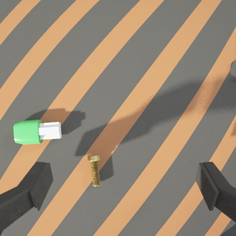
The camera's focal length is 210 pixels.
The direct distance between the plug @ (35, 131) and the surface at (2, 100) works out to 4.4 cm.
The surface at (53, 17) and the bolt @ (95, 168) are 13.0 cm apart.
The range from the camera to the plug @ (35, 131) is 14.2 cm.
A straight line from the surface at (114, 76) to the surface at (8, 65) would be 9.0 cm long.
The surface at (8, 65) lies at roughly 15.4 cm from the camera.
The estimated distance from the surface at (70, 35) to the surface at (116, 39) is 3.8 cm.
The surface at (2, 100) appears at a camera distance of 15.2 cm.
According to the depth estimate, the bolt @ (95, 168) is 15.0 cm from the camera.
